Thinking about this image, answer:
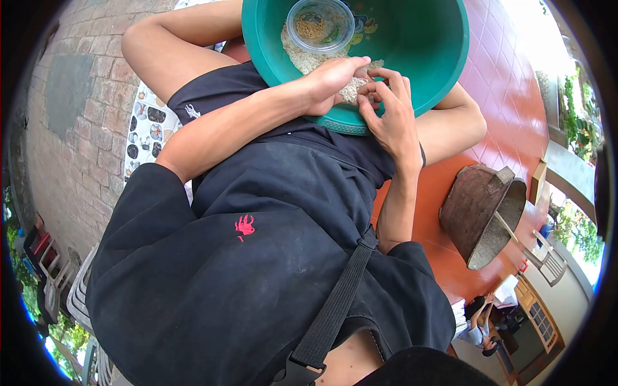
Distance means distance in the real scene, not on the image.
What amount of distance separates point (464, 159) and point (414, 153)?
0.439 metres

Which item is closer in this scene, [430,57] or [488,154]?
[430,57]

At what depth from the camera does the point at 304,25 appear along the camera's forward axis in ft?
0.884

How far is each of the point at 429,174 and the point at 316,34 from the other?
488mm

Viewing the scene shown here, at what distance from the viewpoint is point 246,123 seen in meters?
0.236

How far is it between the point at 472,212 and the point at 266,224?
1.854 ft

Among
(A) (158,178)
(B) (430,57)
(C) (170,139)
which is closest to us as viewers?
(A) (158,178)

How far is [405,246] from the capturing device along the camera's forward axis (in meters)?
0.326

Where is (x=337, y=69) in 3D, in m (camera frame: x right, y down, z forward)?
(0.038, -0.152, 0.210)

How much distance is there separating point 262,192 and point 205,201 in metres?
0.088

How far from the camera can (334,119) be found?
0.291 m

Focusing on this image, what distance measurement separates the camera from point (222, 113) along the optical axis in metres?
0.227

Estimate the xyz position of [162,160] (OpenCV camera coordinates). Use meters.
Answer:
(-0.210, -0.046, 0.229)

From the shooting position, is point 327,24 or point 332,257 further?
point 327,24

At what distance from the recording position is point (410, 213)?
0.336 m

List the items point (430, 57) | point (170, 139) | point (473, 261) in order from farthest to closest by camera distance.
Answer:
point (473, 261)
point (430, 57)
point (170, 139)

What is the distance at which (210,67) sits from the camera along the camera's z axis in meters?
0.247

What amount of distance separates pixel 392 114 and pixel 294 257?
223 mm

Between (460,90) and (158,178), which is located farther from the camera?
(460,90)

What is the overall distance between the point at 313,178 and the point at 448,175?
1.691 feet

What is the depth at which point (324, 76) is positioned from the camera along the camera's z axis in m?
0.210

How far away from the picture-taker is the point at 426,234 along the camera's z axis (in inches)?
24.76

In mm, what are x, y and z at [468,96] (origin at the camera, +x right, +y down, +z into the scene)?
(385, -228, 312)
